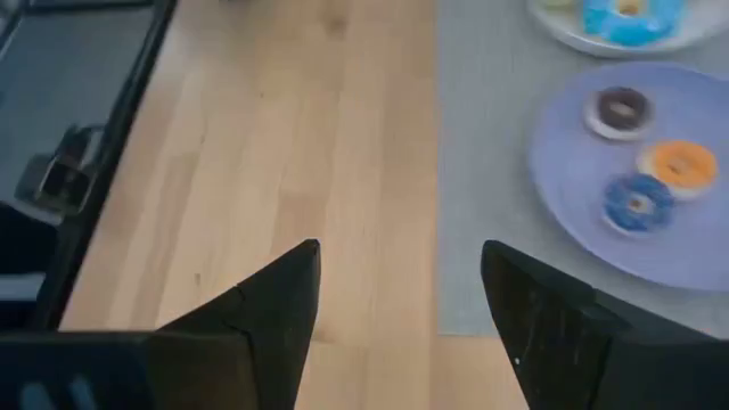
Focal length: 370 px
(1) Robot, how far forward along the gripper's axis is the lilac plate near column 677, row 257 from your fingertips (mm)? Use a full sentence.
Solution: For the fingertips to be even with the lilac plate near column 677, row 257, the arm must advance 153 mm.
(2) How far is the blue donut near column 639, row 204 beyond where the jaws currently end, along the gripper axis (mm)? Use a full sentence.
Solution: Only counting the approach direction, the blue donut near column 639, row 204 is forward of the fingertip plane by 168 mm.
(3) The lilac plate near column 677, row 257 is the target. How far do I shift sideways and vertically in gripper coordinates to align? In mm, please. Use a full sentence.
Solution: Aligning the claw with the lilac plate near column 677, row 257 in the end effector's frame takes 229 mm right and 80 mm down.
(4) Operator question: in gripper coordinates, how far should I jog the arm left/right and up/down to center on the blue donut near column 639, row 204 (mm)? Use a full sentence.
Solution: The sideways and vertical offset from the gripper's axis to the blue donut near column 639, row 204 is 200 mm right and 42 mm down.
